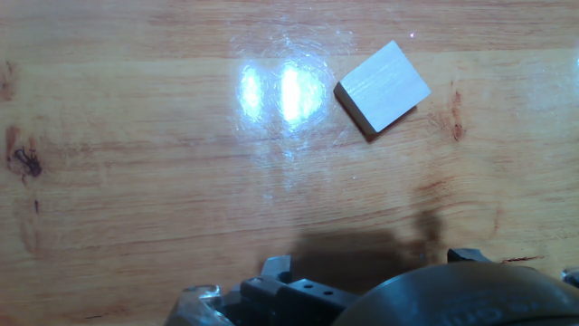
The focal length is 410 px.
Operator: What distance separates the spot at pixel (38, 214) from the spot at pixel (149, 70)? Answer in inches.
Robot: 7.5
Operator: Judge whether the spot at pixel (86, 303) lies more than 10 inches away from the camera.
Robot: yes
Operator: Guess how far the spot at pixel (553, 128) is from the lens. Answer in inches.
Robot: 16.7
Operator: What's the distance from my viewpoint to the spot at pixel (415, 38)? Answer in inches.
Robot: 16.7
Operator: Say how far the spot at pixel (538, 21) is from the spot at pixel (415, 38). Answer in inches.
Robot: 5.0
